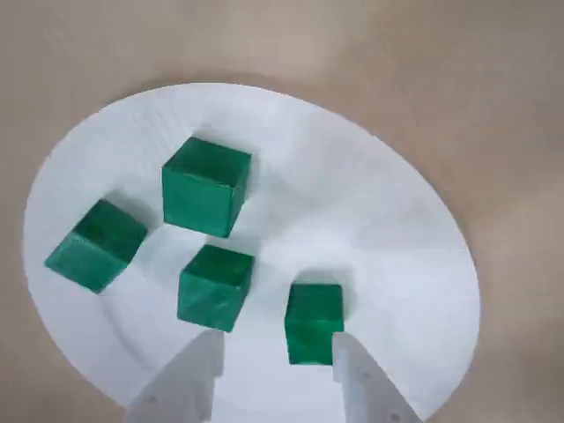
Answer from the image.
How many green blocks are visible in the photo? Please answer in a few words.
Four green blocks.
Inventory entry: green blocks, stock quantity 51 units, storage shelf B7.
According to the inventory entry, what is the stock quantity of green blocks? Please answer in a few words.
51 units.
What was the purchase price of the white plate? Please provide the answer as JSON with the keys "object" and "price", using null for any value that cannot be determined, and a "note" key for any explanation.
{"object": "white plate", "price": null, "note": "The price cannot be determined from the photo."}
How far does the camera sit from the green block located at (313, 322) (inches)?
5.3
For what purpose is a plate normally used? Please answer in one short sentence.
A plate is normally used for holding or serving food.
